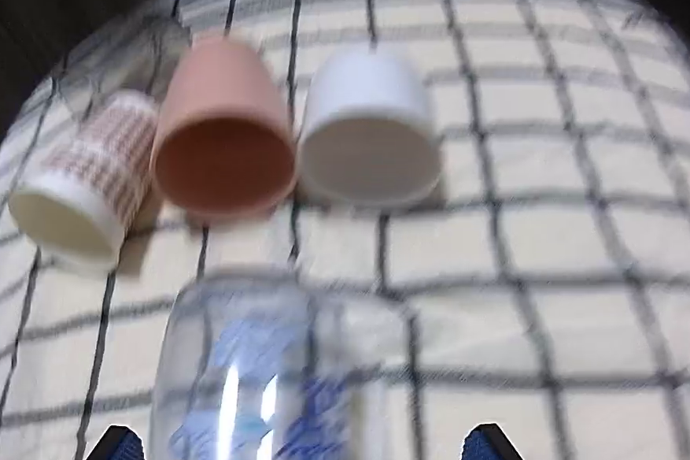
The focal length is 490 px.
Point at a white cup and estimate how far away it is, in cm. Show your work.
Location: (367, 139)
Edge pixels: (304, 116), (437, 137)
Span in the image = sqrt((437 - 304)^2 + (137 - 116)^2) = 135 px
True span ≈ 5.9 cm
Depth = focal length * true span / span in the image = 490 * 5.9 / 135 = 21.4 cm
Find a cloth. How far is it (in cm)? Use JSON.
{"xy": [599, 292], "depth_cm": 19.6}
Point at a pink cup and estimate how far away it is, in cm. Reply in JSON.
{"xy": [223, 157], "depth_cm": 24.9}
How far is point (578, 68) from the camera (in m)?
0.261
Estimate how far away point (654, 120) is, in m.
0.231
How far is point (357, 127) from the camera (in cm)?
19.9
